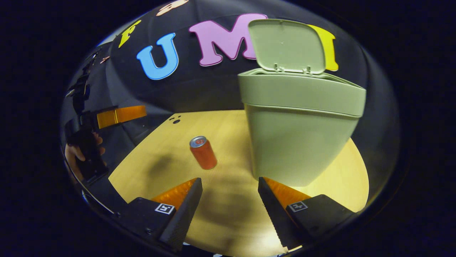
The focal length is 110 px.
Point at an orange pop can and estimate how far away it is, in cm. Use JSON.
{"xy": [202, 152], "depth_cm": 31.3}
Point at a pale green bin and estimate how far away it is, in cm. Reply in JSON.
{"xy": [299, 132], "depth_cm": 13.6}
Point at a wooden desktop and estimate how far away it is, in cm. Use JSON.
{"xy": [228, 124], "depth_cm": 57.6}
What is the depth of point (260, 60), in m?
0.238
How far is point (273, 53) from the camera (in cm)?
20.9
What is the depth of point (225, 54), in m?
0.392
